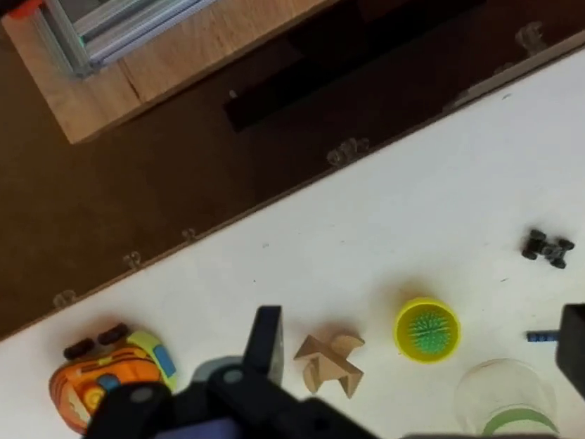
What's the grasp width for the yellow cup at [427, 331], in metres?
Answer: 0.057 m or so.
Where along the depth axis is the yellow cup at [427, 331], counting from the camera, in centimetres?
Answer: 44.9 cm from the camera.
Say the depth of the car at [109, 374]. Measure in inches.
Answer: Approximately 18.4 in.
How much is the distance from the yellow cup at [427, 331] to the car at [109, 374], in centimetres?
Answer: Around 28.8 cm.
